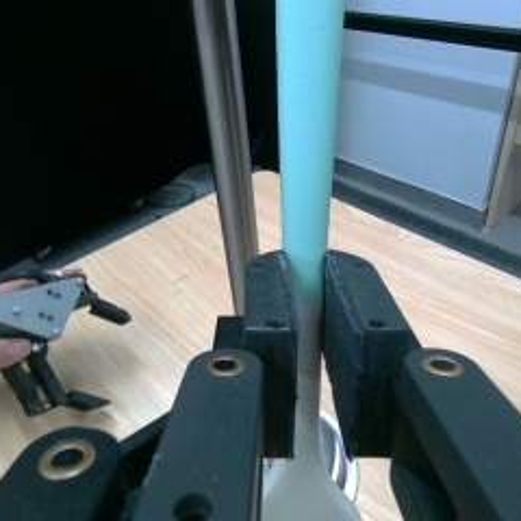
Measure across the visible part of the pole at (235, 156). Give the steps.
Real size ≈ 1.7 cm
Edges: (214, 158), (249, 155)
Size in the image = √((249 − 214)² + (158 − 155)²) = 35 px
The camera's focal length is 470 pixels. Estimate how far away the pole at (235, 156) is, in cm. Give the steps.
Depth = focal length × real size ÷ size in the image = 470 × 1.7 ÷ 35 = 22.8 cm
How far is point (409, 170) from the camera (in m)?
1.75
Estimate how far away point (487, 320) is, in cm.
52.1
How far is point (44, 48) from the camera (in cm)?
140.3
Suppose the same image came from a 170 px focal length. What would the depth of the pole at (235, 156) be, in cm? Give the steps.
Depth = focal length × real size ÷ size in the image = 170 × 1.7 ÷ 35 = 8.3 cm
